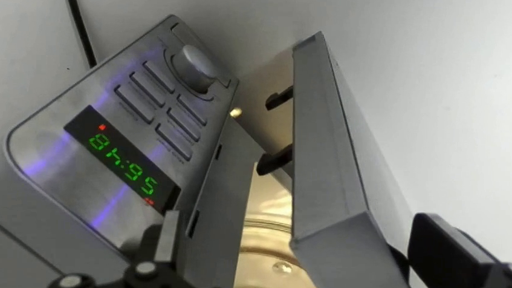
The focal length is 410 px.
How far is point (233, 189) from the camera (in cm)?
29.4
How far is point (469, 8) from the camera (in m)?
0.309
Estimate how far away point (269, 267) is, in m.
0.415
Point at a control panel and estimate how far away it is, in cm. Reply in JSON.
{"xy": [123, 139], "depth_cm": 18.1}
